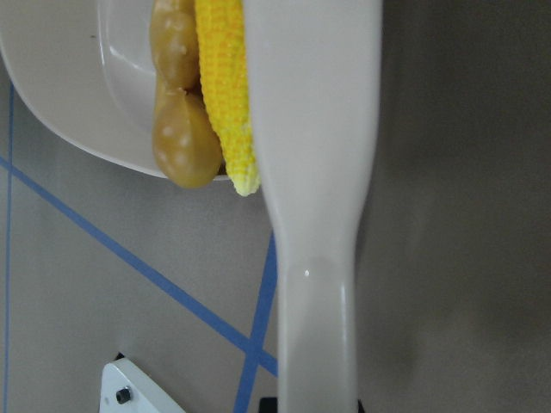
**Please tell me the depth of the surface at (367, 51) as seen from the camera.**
Roughly 4.0 in from the viewpoint.

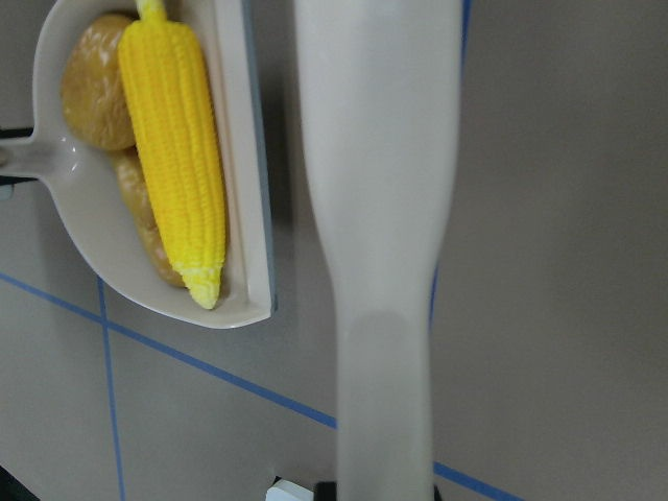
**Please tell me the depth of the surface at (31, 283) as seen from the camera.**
Roughly 26.1 in from the viewpoint.

